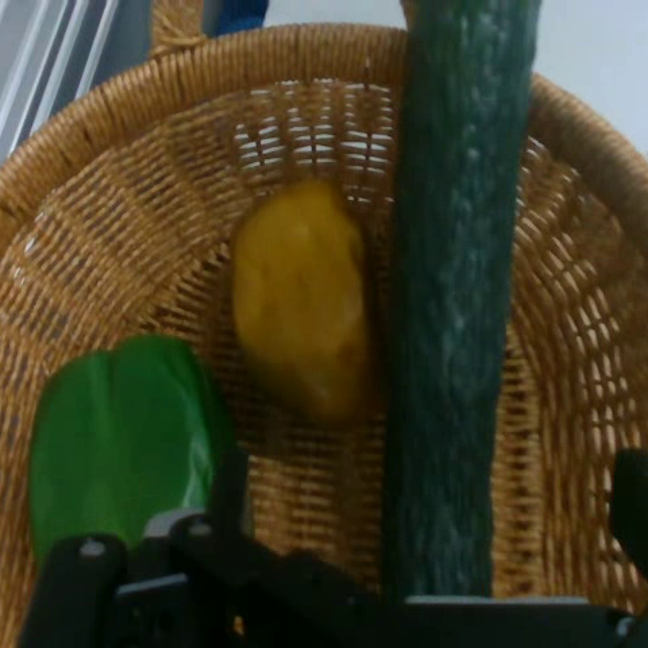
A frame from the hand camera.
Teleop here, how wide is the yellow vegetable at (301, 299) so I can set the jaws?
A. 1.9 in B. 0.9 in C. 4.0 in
A
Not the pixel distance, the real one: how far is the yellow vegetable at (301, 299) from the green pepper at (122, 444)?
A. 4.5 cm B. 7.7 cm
B
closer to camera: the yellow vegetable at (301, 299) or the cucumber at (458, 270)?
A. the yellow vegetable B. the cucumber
B
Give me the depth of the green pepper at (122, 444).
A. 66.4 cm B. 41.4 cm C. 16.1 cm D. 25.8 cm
D
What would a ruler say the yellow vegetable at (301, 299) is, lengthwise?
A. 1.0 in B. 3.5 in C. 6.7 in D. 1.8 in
B
